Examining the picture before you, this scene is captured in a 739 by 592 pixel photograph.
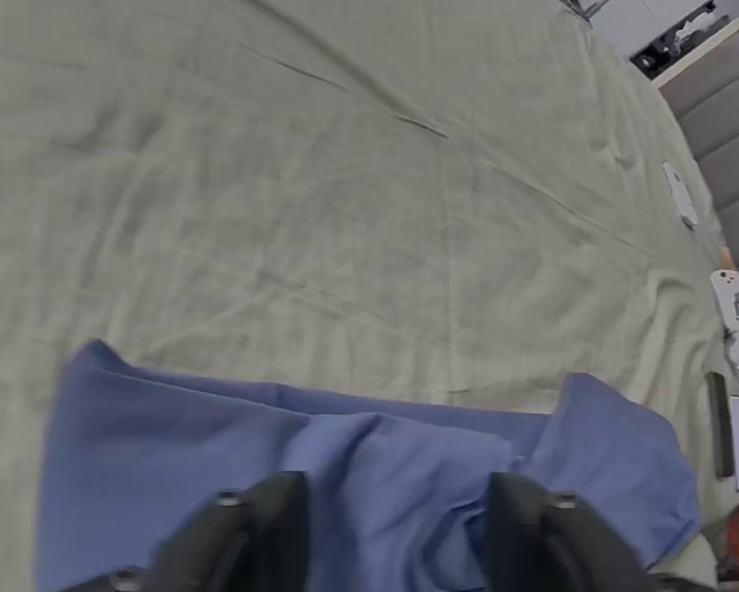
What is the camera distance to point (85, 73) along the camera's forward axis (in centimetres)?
19.7

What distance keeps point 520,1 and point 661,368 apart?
68.1 cm

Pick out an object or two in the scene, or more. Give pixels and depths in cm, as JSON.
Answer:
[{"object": "blue short-sleeved shirt", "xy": [192, 440], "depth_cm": 16.8}]

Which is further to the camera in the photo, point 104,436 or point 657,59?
point 657,59

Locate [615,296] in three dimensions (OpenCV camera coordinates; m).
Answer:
(0.261, 0.000, 0.391)

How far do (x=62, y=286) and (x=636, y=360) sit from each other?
483 millimetres

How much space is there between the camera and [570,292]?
34.9 centimetres

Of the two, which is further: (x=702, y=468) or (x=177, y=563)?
(x=702, y=468)

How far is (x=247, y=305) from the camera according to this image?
0.682ft

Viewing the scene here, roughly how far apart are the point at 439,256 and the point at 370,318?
0.076 metres

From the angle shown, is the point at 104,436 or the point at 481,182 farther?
the point at 481,182

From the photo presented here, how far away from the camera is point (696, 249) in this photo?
0.608m

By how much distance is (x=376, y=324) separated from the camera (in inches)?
9.48

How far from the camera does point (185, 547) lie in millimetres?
68

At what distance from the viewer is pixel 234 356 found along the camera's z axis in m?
0.196

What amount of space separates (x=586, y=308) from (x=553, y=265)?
5.5 centimetres

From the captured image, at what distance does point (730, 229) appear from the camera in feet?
2.388

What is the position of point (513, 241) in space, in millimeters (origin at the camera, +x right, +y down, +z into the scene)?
(120, -46, 330)
